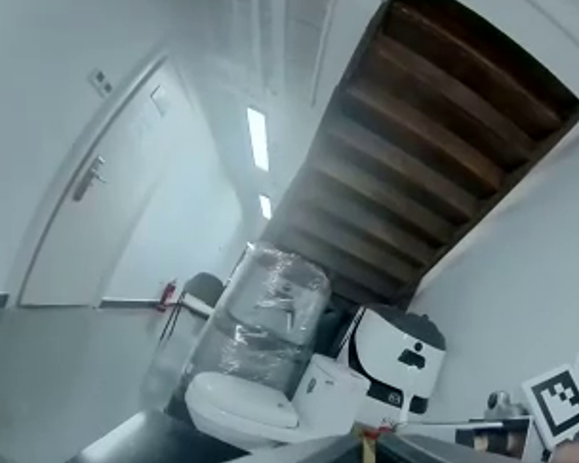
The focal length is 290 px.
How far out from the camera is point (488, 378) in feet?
3.396

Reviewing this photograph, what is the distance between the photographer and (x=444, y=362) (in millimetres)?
1456

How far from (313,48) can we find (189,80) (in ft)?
4.148

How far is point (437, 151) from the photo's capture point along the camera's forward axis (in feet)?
5.573

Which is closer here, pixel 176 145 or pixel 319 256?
pixel 319 256

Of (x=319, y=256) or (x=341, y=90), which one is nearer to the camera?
(x=341, y=90)

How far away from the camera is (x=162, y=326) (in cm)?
352.5

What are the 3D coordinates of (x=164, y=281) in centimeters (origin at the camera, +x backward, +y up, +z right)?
(-397.4, -61.9, -172.5)

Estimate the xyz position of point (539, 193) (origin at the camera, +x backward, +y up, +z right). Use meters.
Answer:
(-1.382, 0.327, 1.513)

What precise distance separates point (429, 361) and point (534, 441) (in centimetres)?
137.6

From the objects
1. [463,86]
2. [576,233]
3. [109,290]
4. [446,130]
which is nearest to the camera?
[576,233]

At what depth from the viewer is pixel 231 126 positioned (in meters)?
3.456

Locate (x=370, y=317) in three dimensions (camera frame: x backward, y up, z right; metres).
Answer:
(-1.549, -0.487, 0.452)

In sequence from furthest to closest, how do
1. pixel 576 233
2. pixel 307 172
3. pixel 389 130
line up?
1. pixel 307 172
2. pixel 389 130
3. pixel 576 233

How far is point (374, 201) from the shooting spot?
6.699ft

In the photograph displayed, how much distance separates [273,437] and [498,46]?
2.204m

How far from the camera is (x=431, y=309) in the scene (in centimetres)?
200.7

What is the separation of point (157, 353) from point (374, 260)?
2337 mm

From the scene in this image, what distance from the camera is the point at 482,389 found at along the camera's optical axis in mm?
1029

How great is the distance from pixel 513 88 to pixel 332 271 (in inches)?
76.13

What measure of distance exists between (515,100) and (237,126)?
2.786 m

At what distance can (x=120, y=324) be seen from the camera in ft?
9.212

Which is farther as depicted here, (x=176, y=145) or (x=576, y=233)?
(x=176, y=145)
